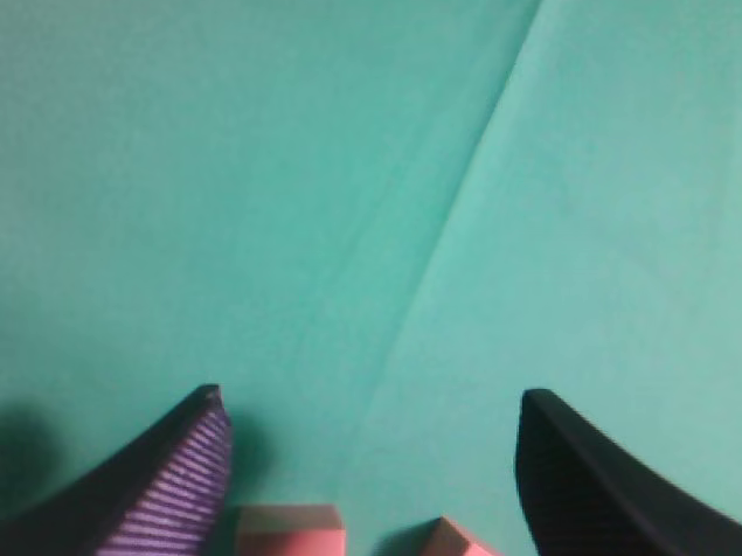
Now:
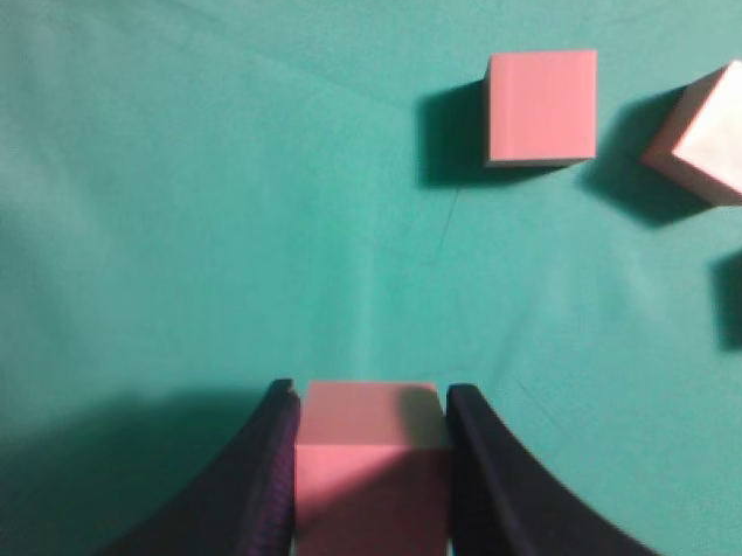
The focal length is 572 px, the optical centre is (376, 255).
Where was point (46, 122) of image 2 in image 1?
out of view
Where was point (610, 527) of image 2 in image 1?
on the gripper
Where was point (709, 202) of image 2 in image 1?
out of view
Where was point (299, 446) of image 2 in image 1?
moved
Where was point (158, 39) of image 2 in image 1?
out of view
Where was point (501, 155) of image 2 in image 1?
out of view
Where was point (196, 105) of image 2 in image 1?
out of view
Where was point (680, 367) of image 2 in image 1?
out of view
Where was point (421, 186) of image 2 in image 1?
out of view
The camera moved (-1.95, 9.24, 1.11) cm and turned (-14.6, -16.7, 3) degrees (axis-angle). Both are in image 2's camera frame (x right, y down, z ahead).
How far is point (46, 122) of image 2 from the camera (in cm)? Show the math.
Same point in image 1: out of view, so can't triangulate
Estimated depth ≈ 22.3 cm
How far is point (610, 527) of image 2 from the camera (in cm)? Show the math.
Same point in image 1: it moves with the camera, so can't triangulate
Estimated depth ≈ 7.1 cm
